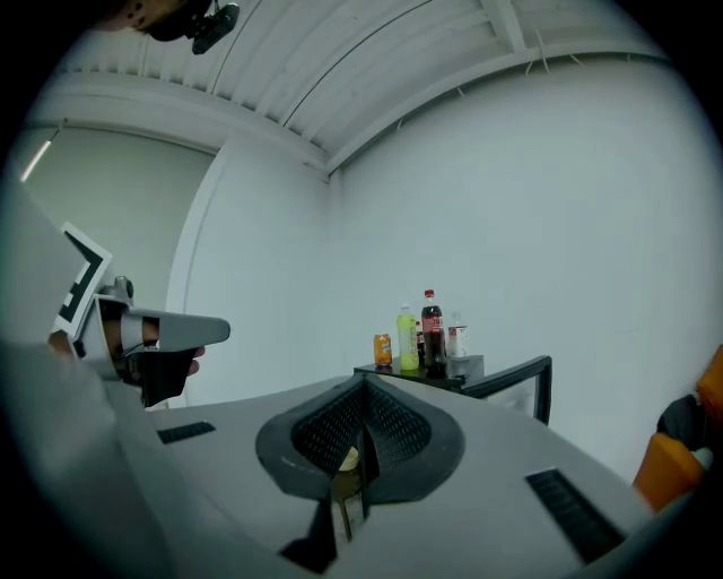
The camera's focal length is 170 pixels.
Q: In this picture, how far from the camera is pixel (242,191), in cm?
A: Around 93.2 cm.
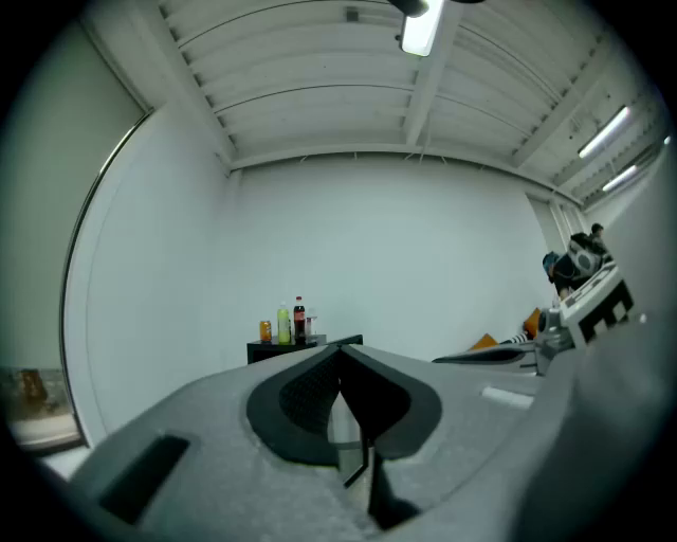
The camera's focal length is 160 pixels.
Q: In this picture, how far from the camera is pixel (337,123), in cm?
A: Around 122.8 cm.
